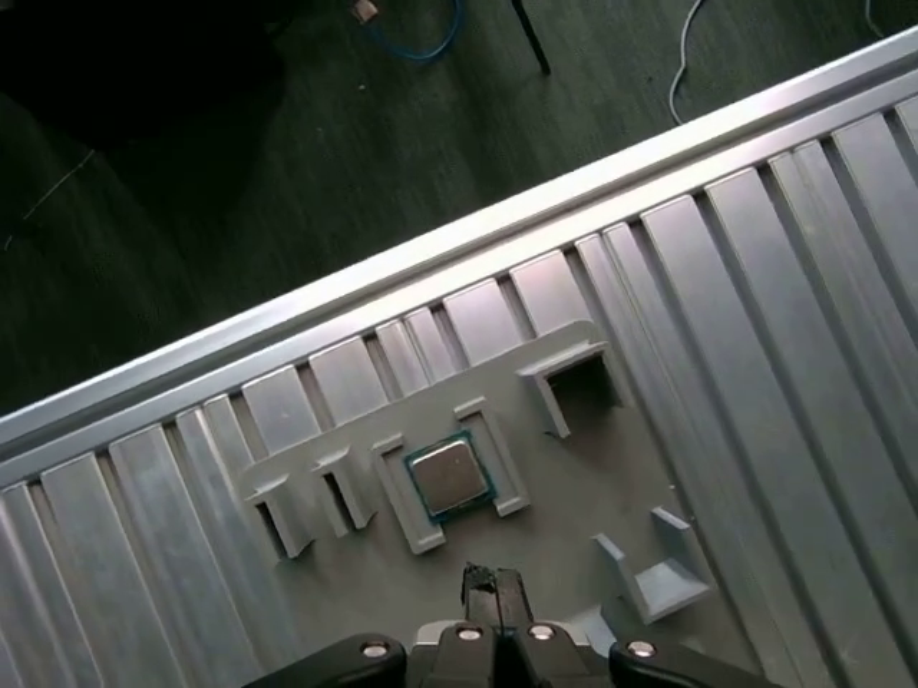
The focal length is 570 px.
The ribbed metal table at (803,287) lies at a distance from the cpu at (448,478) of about 9in.
